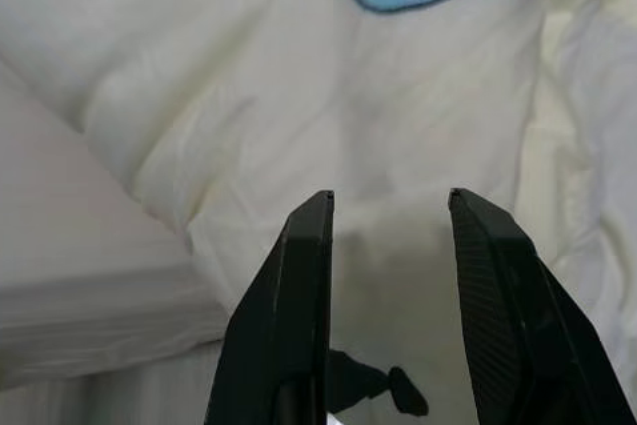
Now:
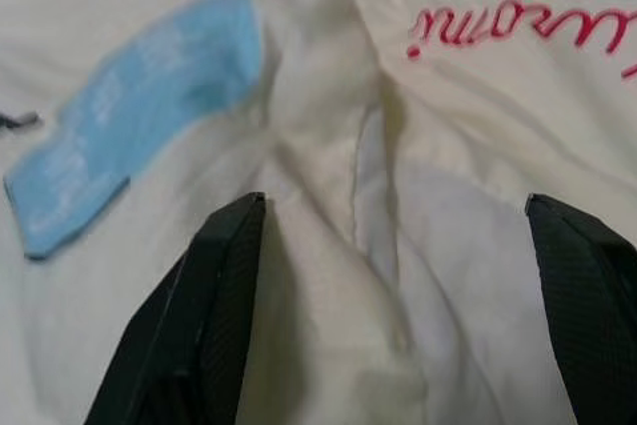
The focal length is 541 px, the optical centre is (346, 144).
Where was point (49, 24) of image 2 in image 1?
out of view
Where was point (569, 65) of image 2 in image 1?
out of view
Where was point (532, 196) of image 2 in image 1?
on the gripper
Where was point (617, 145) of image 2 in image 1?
out of view
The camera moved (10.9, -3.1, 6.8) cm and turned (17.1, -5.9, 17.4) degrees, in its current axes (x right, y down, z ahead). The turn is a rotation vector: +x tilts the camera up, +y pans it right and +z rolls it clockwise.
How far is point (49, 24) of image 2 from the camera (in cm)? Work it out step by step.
Match in image 1: out of view, so can't triangulate
Estimated depth ≈ 40.2 cm
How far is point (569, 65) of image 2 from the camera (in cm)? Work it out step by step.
Match in image 1: out of view, so can't triangulate
Estimated depth ≈ 23.5 cm
